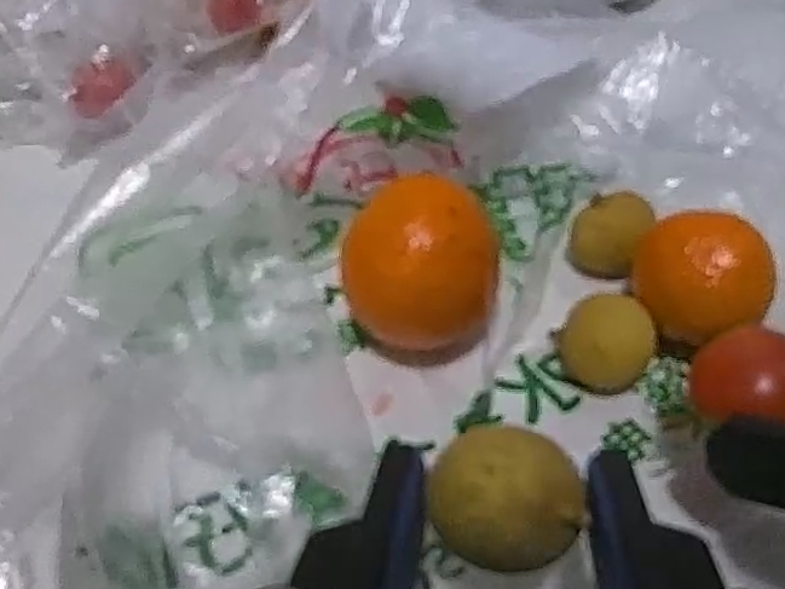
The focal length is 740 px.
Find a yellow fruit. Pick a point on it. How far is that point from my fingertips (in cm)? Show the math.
Where the fingertips would meet: at (497, 478), depth ~ 13.1 cm
Yellow fruit: at (504, 496), depth ~ 10.9 cm
Forward = object depth - fingertip depth = 10.9 - 13.1 = -2.2 cm
Right of the fingertips ~ 0.1 cm
Down from the fingertips ~ -0.3 cm
Total distance = sqrt(forward**2 + right**2 + down**2) = sqrt((-2.2)**2 + 0.1**2 + (-0.3)**2) = 2.2 cm
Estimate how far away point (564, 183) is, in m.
0.243
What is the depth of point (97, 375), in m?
0.152
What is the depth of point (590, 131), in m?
0.236
